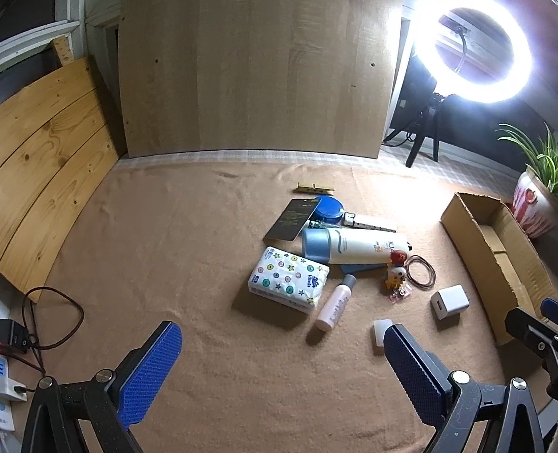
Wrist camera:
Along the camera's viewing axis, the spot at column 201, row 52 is 36.1 centimetres out.
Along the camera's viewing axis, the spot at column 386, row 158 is 52.4 centimetres out.
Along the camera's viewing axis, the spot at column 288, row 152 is 49.5 centimetres out.
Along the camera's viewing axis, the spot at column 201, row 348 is 22.1 centimetres out.
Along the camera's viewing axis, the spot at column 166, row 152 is 47.7 centimetres out.
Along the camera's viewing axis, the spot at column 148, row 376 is 6.9 centimetres out.
